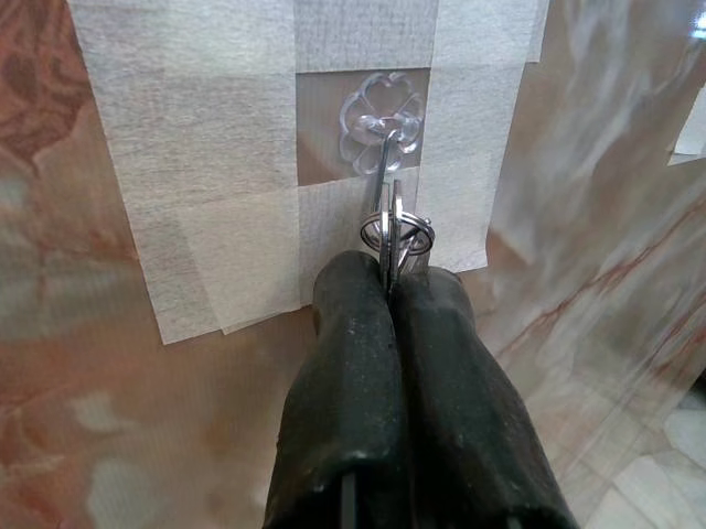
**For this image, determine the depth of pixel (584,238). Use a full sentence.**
Pixel (584,238) appears at a camera distance of 19 centimeters.

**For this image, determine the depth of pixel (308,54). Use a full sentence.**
Pixel (308,54) appears at a camera distance of 9 centimeters.

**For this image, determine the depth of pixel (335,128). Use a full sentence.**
Pixel (335,128) appears at a camera distance of 10 centimeters.

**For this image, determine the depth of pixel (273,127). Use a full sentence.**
Pixel (273,127) appears at a camera distance of 9 centimeters.

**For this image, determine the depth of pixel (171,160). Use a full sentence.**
Pixel (171,160) appears at a camera distance of 8 centimeters.

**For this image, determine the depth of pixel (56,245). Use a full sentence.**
Pixel (56,245) appears at a camera distance of 8 centimeters.

